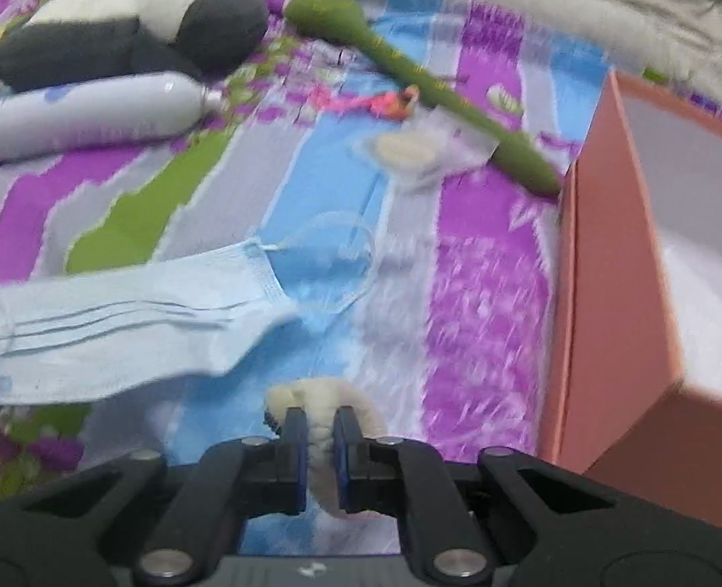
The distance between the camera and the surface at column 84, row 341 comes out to eight inches.
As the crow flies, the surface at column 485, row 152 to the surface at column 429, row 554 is sixteen inches.
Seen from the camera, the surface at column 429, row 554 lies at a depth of two inches.
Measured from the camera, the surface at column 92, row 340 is eight inches away.
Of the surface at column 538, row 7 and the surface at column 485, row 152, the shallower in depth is the surface at column 485, row 152.
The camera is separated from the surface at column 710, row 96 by twenty-three inches.
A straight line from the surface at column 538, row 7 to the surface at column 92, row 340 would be twenty-seven inches long.
